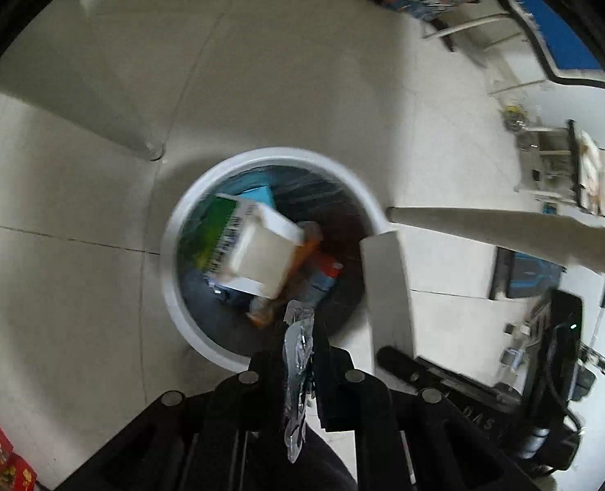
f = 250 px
Say the depth of the white trash bin @ column 172, row 271.

0.224 m

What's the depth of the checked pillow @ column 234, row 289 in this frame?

I can't tell, because I don't see any checked pillow.

How far off is pixel column 477, row 349 from whoever took this picture?

0.980 m

